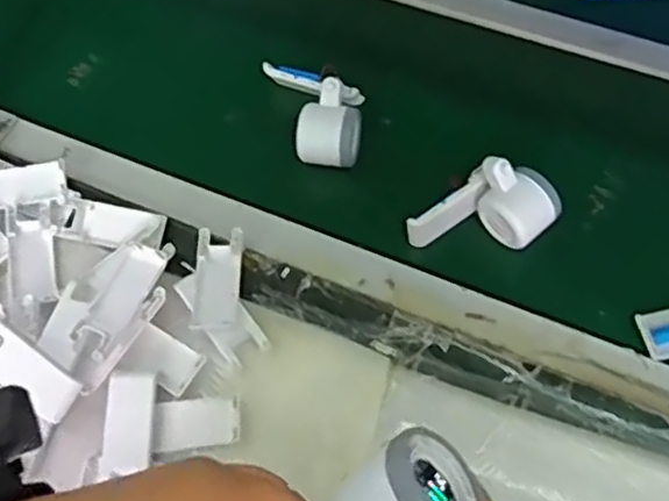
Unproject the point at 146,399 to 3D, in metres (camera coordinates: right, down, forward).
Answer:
(-0.153, 0.120, 0.618)

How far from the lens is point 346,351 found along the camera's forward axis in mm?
631

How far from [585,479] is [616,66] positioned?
0.43m

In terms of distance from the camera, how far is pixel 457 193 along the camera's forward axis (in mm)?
664

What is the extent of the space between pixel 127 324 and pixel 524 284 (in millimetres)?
351

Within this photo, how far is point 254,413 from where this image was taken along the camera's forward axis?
59.9 centimetres

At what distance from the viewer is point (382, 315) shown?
653 millimetres

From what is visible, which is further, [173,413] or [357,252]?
[357,252]

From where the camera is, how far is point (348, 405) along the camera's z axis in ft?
1.95

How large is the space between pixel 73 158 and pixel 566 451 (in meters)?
0.54

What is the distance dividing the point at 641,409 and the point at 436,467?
303mm

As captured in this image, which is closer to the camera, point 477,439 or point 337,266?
point 477,439

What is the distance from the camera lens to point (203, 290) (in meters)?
0.64

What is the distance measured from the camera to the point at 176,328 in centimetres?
64.3

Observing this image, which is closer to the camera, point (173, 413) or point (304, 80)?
point (173, 413)

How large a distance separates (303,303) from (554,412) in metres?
0.23

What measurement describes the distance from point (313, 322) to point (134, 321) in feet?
0.50

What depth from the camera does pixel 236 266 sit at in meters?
0.66

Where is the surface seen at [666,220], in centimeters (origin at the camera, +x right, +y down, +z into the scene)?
(31.3, -2.9, 67.6)

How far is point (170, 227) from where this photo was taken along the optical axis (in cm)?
68.6

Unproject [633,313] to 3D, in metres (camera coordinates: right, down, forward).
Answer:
(0.262, 0.054, 0.635)
